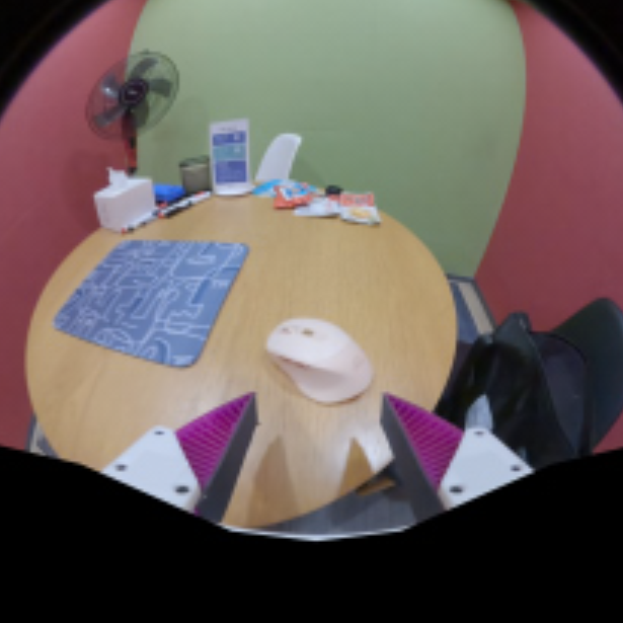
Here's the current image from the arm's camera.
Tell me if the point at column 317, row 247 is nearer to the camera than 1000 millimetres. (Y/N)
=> Y
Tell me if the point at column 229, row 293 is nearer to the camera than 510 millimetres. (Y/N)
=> Y
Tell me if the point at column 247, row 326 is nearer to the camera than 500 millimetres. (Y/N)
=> Y
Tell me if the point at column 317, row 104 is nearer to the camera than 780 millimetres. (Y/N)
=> N
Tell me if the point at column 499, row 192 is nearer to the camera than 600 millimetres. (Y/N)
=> N
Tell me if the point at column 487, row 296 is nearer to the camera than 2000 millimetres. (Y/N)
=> Y
